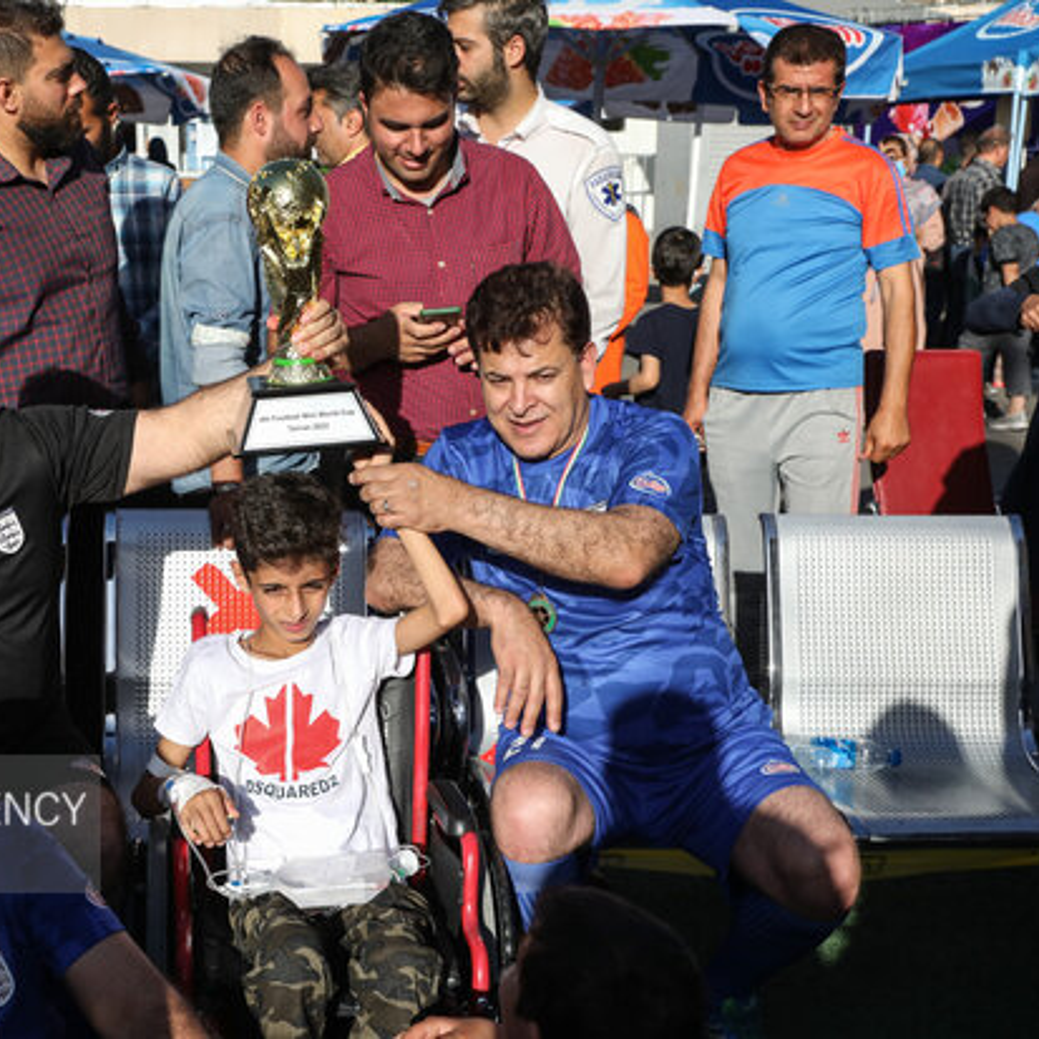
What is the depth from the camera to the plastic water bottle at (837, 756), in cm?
450.8
